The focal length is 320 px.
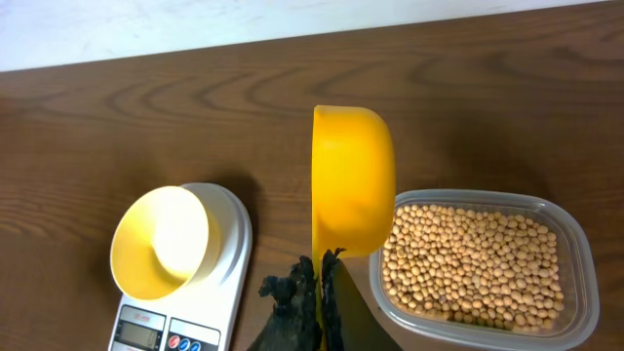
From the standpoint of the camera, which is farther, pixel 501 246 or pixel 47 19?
pixel 47 19

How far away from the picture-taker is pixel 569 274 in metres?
0.24

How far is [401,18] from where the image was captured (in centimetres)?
44.8

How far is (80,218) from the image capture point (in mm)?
480

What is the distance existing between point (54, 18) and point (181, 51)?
0.703 feet

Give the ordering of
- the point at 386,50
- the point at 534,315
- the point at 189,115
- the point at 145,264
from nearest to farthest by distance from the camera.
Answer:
1. the point at 534,315
2. the point at 145,264
3. the point at 386,50
4. the point at 189,115

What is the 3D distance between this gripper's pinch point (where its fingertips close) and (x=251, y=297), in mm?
294

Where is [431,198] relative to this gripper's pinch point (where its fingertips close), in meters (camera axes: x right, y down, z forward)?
(0.109, -0.013, 0.187)

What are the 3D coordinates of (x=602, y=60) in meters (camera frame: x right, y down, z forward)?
(0.342, -0.132, 0.366)

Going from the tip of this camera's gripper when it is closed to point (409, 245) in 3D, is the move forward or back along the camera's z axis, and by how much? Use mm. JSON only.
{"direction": "forward", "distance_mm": 186}

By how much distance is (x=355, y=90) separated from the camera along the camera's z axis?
17.00 inches

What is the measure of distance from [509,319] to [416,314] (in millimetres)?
70

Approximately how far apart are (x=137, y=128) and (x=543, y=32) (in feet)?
1.98

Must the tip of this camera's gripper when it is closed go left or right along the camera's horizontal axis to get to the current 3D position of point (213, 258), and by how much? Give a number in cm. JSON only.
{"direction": "left", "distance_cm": 10.0}

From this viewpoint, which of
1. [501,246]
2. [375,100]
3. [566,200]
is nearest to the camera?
[501,246]

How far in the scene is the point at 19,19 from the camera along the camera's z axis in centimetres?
55.5

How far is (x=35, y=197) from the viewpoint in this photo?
0.53m

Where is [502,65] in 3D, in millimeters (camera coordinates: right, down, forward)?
(242, -135, 393)

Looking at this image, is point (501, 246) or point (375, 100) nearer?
point (501, 246)

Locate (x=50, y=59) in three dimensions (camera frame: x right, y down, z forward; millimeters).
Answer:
(-536, -236, 649)

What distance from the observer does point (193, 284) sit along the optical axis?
1.038 ft

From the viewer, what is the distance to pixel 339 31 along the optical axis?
0.48m

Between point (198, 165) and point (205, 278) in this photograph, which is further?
point (198, 165)

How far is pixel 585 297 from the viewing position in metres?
0.22

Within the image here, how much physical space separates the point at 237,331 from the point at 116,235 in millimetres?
169

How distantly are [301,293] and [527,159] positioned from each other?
0.36 metres

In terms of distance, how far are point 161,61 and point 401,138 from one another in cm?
45.2
